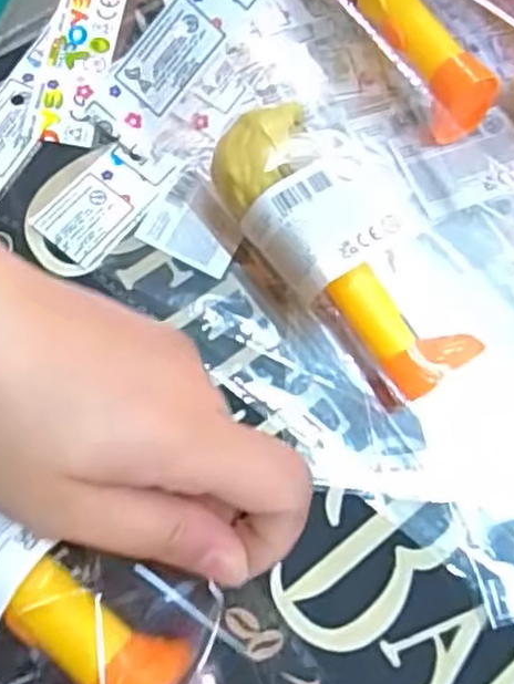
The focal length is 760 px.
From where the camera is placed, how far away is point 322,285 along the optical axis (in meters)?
0.261

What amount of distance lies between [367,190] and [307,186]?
0.071 ft

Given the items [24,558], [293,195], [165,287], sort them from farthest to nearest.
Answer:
[165,287], [293,195], [24,558]

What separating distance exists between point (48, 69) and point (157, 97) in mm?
56

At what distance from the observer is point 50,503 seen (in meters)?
0.212

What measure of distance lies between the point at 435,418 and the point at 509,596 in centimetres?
6.2

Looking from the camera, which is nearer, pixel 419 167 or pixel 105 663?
pixel 105 663

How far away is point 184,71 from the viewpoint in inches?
11.61

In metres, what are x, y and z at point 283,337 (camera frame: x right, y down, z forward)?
(0.010, -0.003, 0.295)

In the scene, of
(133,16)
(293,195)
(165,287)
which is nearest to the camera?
(293,195)

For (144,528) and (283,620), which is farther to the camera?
(283,620)

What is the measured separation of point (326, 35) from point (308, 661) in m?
0.253

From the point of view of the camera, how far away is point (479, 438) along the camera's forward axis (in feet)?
0.946

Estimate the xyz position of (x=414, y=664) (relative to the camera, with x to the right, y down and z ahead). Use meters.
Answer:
(0.052, 0.104, 0.268)

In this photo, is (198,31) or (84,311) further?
(198,31)

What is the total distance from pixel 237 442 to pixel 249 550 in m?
0.040

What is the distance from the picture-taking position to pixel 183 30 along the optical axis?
29.1 centimetres

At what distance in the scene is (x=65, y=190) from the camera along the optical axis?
0.301 meters

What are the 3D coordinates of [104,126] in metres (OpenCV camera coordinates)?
(-0.064, -0.090, 0.306)

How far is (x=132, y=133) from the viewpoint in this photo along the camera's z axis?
308 millimetres

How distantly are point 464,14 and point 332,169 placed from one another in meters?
0.142

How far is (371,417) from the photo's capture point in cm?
28.9

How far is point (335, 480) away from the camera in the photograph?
11.06 inches
